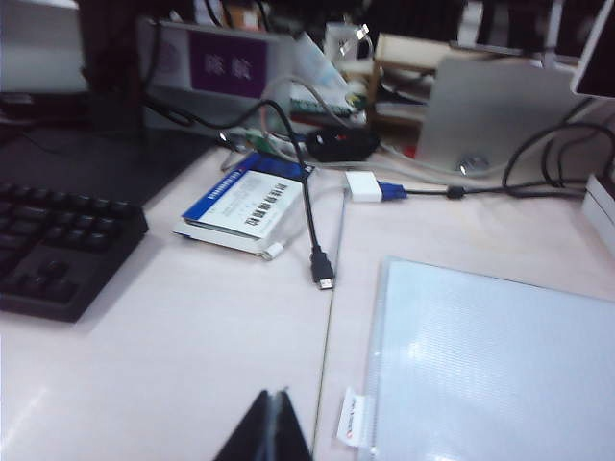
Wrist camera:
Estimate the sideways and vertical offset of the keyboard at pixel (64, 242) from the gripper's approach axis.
Left by 213 millimetres / down by 115 millimetres

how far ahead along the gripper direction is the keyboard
About 264 millimetres

